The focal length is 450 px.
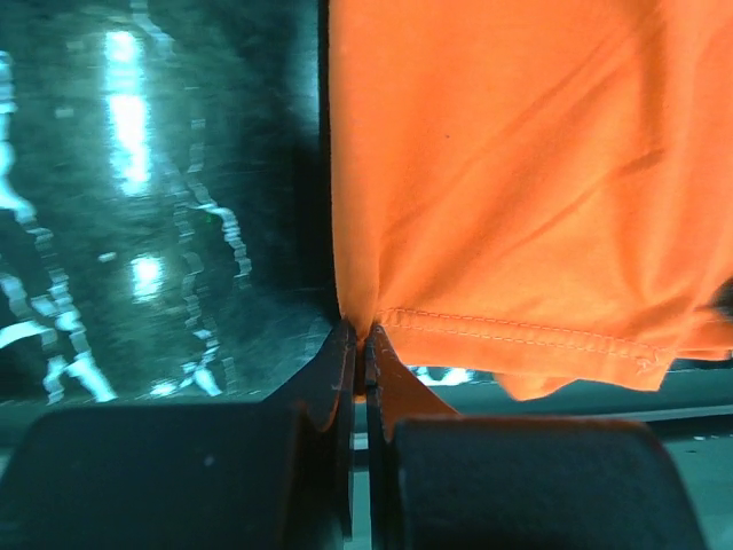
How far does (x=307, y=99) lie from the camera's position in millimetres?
119

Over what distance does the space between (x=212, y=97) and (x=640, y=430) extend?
116 millimetres

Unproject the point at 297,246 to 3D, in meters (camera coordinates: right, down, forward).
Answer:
(-0.022, -0.010, 0.137)

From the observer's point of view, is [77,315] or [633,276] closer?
[77,315]

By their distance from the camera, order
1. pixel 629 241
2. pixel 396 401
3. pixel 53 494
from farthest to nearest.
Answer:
pixel 629 241, pixel 396 401, pixel 53 494

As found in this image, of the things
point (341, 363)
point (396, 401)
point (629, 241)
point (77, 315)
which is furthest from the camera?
point (629, 241)

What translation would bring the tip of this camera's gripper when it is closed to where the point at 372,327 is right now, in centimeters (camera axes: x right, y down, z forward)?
(0.3, -0.4, -1.0)

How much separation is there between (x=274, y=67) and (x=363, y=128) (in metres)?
0.028

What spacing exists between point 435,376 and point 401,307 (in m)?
0.040

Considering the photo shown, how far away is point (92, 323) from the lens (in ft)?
0.440

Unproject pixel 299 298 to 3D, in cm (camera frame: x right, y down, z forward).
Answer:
(-2.2, 0.6, 14.5)

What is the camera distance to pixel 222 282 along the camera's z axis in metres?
0.137

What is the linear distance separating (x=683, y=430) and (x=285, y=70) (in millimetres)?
251

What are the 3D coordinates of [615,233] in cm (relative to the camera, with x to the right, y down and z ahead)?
(8.5, -1.6, 15.2)

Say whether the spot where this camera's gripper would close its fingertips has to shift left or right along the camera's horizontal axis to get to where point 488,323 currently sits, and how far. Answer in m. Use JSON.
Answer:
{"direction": "right", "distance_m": 0.044}

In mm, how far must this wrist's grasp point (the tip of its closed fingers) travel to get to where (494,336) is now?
47

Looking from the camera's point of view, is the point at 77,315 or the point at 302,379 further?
the point at 77,315

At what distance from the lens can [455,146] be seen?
13.3 cm

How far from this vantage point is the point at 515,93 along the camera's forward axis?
131 millimetres

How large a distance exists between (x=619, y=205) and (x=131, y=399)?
176 millimetres

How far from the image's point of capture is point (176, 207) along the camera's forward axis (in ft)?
0.408

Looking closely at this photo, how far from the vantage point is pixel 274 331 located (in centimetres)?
14.9

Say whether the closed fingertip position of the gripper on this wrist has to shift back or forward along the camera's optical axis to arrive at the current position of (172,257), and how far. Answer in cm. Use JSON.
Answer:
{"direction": "back", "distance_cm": 1.9}

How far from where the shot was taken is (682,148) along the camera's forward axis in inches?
5.62

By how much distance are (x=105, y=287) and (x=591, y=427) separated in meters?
0.135

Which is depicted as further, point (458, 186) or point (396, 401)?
point (458, 186)

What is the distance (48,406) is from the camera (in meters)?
0.143
